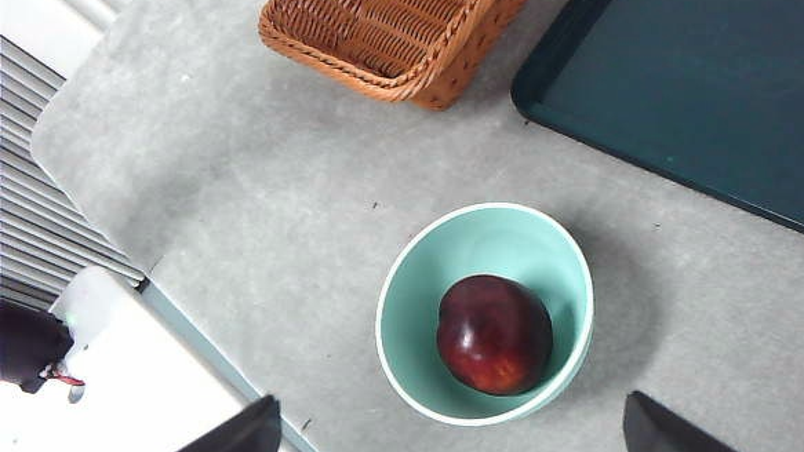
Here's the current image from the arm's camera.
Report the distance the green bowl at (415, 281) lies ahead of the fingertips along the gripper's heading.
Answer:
0.228 meters.
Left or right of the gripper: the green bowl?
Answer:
Left.
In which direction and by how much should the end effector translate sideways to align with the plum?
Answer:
Right by 0.021 meters.
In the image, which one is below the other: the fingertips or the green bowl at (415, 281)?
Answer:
The fingertips.
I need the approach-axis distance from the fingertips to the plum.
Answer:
0.171 meters.
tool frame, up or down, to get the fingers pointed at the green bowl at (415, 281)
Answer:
Down.
